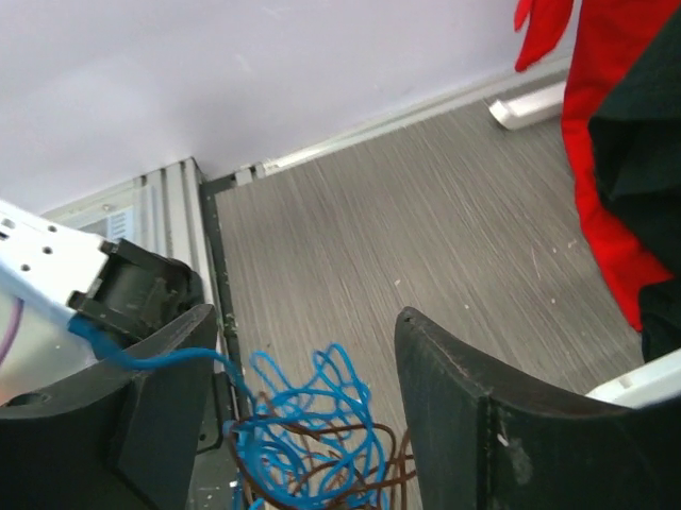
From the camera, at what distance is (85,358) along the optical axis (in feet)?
1.539

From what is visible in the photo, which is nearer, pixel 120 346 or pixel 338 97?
pixel 120 346

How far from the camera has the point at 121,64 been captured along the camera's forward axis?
524mm

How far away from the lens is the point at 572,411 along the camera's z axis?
0.215ft

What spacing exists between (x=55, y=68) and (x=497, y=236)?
20.48 inches

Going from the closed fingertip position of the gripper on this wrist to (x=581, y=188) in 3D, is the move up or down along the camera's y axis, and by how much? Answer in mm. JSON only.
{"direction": "up", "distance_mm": 85}

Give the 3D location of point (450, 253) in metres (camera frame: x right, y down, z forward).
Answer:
(0.109, -0.001, 0.465)

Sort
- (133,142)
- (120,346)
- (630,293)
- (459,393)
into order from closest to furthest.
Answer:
(459,393) < (120,346) < (630,293) < (133,142)

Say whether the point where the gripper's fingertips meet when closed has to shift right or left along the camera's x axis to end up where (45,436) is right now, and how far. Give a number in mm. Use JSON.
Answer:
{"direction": "left", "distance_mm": 22}

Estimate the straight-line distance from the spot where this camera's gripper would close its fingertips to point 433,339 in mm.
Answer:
51

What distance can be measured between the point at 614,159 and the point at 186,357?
0.234 m

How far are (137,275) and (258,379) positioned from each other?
15.0 cm

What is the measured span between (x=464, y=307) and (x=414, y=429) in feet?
1.054

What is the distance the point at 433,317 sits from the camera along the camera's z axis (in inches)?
16.79

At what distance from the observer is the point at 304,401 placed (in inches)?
15.77

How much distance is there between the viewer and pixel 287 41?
1.854 feet

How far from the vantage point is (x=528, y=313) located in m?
0.411

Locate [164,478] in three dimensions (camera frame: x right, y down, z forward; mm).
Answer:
(-37, 47, 94)

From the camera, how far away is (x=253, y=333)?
453mm

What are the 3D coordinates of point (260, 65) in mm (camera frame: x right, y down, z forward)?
(-102, -239, 576)

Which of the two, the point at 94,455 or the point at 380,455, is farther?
the point at 380,455

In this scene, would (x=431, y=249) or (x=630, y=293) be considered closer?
(x=630, y=293)

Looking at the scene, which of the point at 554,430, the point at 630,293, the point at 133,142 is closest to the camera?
the point at 554,430

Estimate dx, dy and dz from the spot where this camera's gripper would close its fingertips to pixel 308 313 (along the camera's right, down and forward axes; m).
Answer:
(-0.020, 0.039, 0.306)

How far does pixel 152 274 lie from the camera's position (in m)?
0.349

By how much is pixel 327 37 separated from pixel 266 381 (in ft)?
1.383
